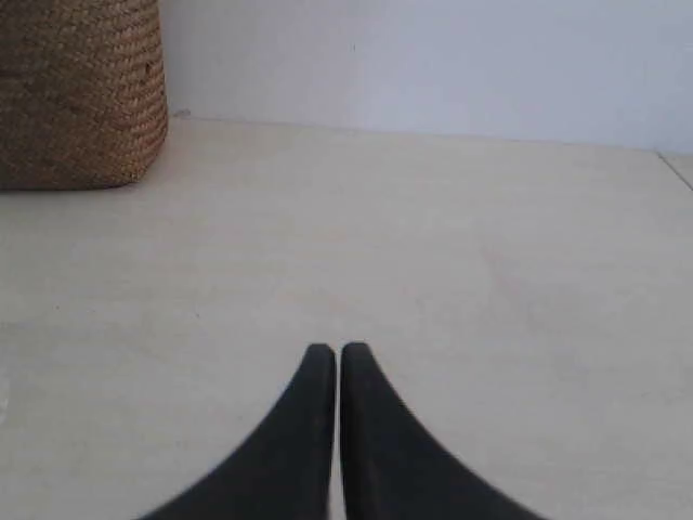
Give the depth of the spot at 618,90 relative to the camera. 24.3 inches.
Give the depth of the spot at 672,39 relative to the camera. 22.9 inches.
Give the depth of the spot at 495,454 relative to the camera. 11.8 inches.
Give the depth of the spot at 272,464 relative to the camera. 2.8 inches.
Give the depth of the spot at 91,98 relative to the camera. 18.0 inches.
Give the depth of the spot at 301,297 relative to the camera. 15.8 inches.
